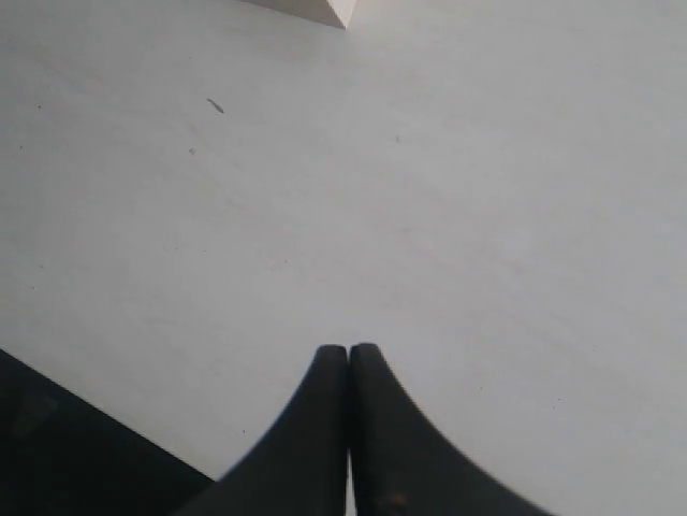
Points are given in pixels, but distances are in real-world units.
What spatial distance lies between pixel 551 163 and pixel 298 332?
175 mm

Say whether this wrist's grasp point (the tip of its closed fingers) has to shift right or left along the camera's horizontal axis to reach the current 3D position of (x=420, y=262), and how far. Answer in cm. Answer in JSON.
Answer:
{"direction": "right", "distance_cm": 4.4}

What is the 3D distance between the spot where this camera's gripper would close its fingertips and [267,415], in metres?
0.233

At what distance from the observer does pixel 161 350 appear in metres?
0.351

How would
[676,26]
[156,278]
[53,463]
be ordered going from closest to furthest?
[676,26] < [156,278] < [53,463]

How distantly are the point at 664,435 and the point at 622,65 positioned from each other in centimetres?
19.5

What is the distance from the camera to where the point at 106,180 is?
356mm

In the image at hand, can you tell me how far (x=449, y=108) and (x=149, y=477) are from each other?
306mm

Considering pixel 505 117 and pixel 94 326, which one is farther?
pixel 94 326

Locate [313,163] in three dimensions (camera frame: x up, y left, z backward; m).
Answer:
(0.044, 0.017, -0.320)

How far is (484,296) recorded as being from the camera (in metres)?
0.299

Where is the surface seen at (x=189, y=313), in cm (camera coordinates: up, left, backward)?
(-4.9, 9.9, -34.5)

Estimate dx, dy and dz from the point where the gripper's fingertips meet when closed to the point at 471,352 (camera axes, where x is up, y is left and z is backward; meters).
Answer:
(-0.032, -0.073, -0.182)

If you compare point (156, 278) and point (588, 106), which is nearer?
point (588, 106)

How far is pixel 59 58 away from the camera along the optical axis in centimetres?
36.0

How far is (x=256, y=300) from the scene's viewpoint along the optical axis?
33.3 cm

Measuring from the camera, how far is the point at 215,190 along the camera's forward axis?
33.7 centimetres

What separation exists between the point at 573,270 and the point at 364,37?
0.577 feet

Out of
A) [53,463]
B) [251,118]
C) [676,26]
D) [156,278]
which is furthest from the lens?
[53,463]

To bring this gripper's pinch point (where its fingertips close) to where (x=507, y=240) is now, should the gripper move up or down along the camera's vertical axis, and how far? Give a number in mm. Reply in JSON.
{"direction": "up", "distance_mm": 32}

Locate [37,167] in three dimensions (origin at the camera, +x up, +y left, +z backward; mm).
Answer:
(48, 210, -368)

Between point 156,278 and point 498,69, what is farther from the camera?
point 156,278

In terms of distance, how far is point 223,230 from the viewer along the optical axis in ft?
1.104

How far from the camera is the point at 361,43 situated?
310 mm

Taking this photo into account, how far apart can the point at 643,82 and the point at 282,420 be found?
0.898 ft

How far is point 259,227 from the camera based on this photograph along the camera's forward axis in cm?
33.0

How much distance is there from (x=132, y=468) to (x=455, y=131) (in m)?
0.303
